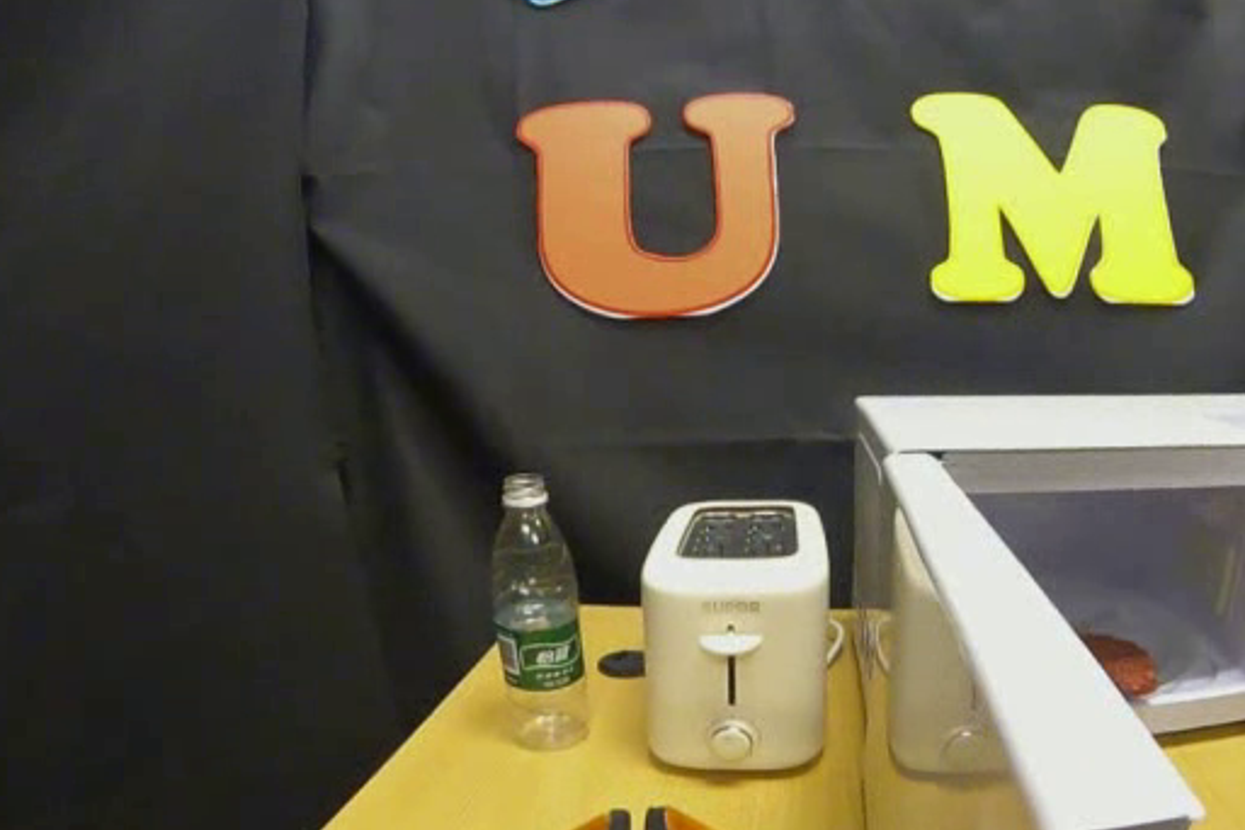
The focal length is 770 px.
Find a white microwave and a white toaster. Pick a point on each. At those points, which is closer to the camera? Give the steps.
White microwave: at (1168, 535), depth: about 55.0 cm
White toaster: at (736, 559), depth: about 48.3 cm
Depths: 48.3 < 55.0
Closer to the camera: white toaster
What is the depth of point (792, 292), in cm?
80.2
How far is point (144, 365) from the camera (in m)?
0.600
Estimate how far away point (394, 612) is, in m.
0.884
